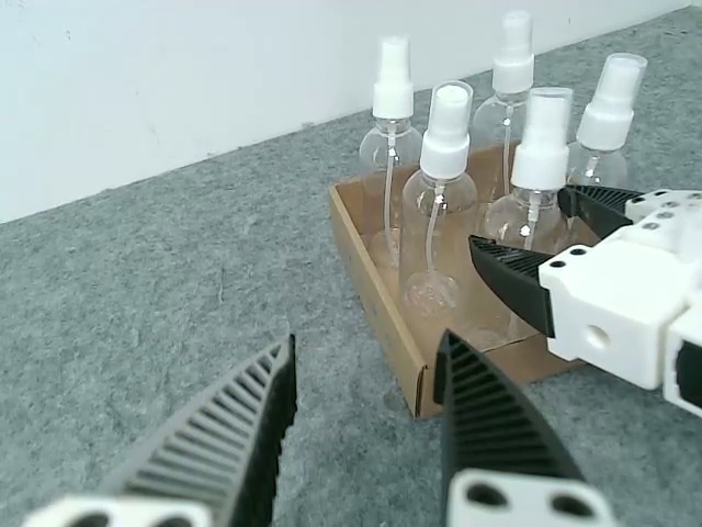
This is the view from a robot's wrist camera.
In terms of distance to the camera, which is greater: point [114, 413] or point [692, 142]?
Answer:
point [692, 142]
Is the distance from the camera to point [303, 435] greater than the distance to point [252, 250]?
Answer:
No
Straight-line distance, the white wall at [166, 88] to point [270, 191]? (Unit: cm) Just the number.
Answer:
15.0
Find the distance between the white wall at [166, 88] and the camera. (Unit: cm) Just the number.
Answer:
47.0
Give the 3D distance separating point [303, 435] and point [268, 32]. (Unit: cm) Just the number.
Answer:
38.5
